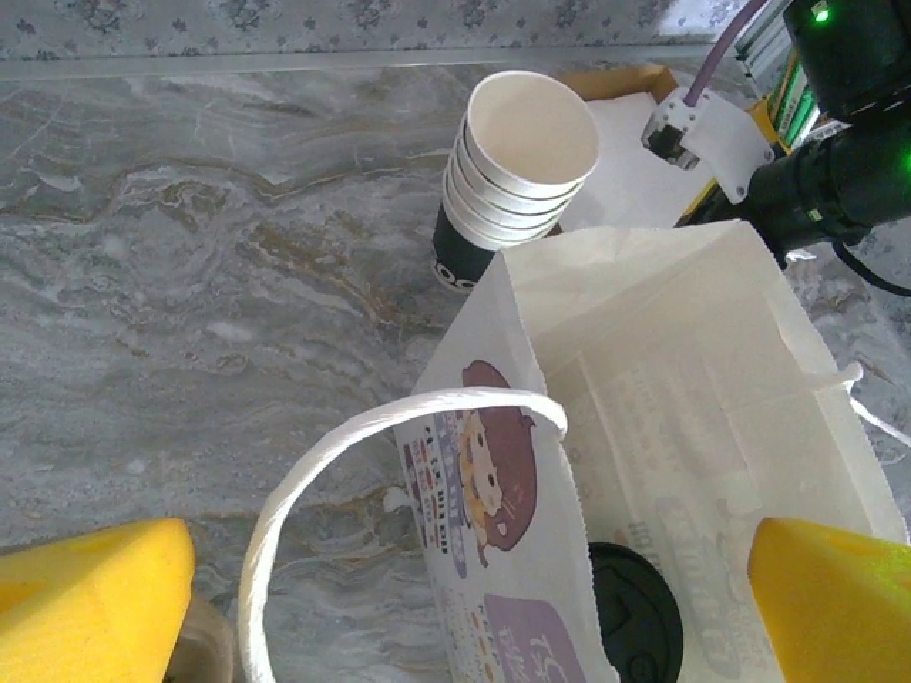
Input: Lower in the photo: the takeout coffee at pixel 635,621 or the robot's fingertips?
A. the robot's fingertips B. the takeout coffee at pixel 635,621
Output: B.
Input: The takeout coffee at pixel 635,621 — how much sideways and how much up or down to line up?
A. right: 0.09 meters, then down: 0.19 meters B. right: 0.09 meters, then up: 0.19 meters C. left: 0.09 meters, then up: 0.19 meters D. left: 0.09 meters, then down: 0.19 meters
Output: A.
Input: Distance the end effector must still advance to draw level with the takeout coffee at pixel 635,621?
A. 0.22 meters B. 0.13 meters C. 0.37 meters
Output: B.
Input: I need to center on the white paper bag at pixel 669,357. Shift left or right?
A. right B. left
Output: A.
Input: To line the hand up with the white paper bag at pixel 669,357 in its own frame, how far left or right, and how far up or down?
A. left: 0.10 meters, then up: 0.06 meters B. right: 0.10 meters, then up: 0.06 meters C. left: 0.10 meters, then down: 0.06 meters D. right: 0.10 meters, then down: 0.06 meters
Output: D.
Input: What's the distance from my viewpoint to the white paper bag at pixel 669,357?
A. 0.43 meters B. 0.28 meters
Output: B.
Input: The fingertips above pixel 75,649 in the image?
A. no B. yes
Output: B.
